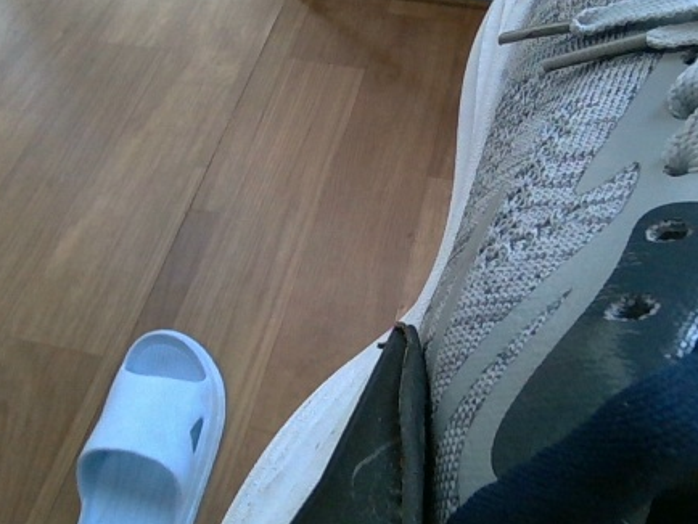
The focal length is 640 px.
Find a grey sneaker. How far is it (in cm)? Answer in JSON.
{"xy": [608, 184], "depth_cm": 8.5}
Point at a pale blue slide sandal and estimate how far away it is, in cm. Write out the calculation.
Pixel: (150, 457)
Endpoints: (84, 446), (206, 485)
Size in the image = √((206 - 84)² + (485 - 446)²) = 128 px
True size ≈ 9.9 cm
Distance from the camera = focal length × true size / size in the image = 640 × 9.9 / 128 = 49.5 cm
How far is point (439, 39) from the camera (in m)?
0.788
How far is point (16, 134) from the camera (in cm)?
73.0
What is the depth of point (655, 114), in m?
0.090
